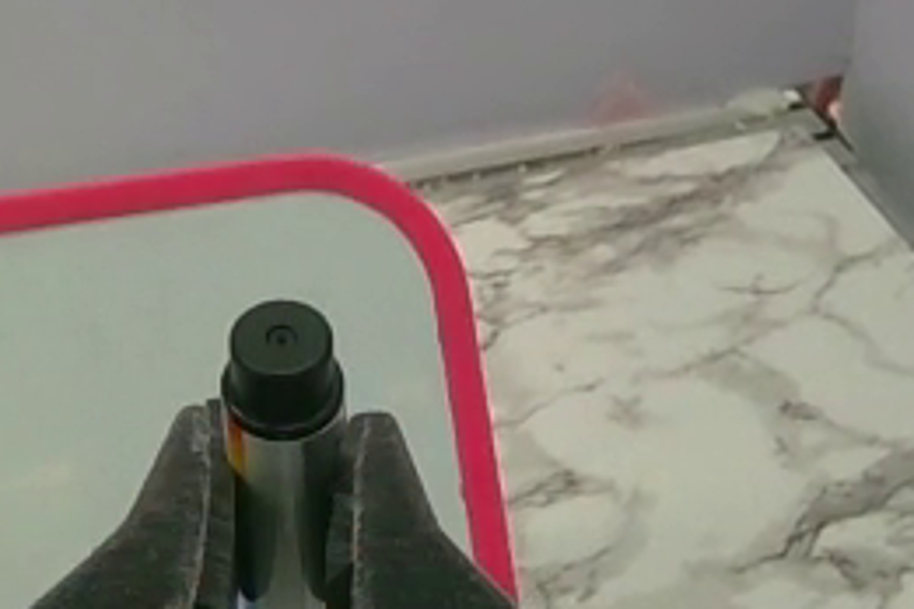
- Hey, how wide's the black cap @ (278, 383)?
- 1.0 centimetres
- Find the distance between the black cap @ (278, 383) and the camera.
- 11.9 centimetres
